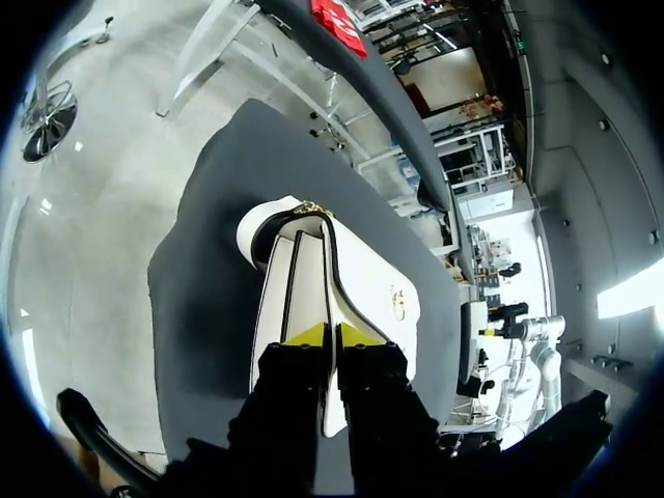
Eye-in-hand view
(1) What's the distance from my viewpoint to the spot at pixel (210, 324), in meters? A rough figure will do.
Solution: 0.12
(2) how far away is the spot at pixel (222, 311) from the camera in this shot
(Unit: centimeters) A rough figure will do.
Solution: 13
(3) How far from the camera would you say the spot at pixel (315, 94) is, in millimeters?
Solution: 1677
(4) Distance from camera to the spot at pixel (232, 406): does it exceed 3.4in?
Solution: yes
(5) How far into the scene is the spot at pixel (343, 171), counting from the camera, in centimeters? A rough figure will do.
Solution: 29
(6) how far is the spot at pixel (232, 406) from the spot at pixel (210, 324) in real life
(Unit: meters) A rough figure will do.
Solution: 0.06
